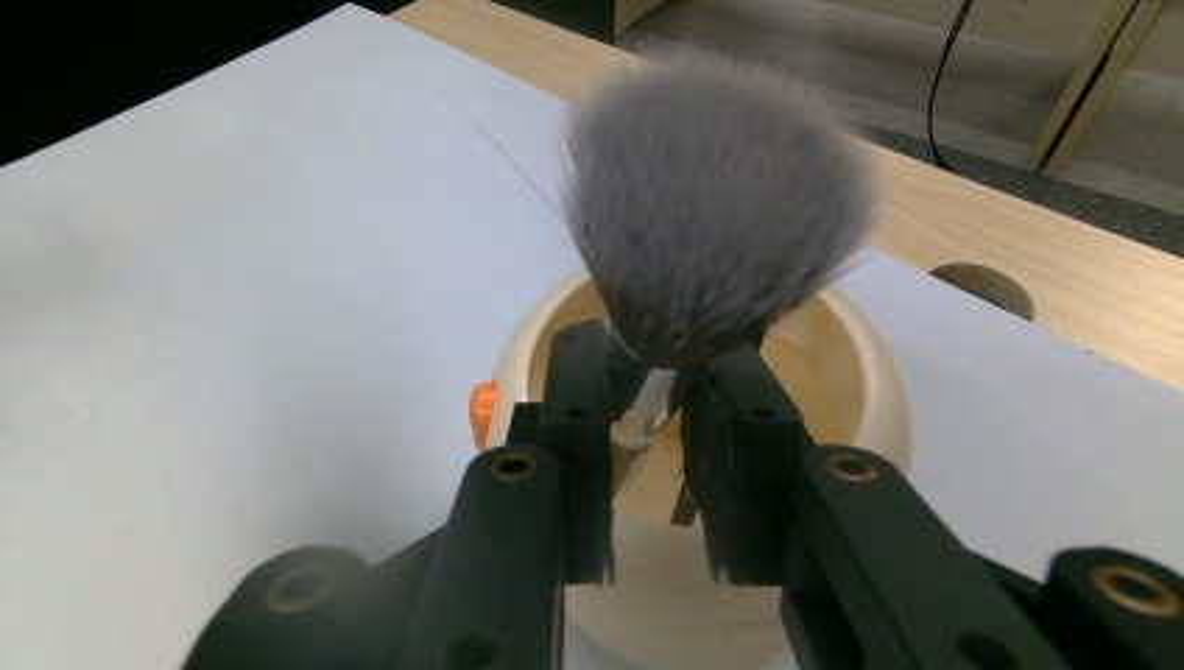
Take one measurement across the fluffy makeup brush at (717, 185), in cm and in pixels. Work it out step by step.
Actual span ≈ 3.6 cm
Edge pixels: (584, 262), (836, 118)
Span in the image = √((836 − 584)² + (262 − 118)²) = 290 px
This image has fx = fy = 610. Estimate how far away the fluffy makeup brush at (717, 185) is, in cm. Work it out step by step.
Depth = focal length × actual span ÷ span in the image = 610 × 3.6 ÷ 290 = 7.6 cm
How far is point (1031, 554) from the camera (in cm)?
20.0
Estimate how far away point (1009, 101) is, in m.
1.305
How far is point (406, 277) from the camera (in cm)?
31.2
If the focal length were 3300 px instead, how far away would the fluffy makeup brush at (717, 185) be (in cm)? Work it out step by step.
Depth = focal length × actual span ÷ span in the image = 3300 × 3.6 ÷ 290 = 41.0 cm
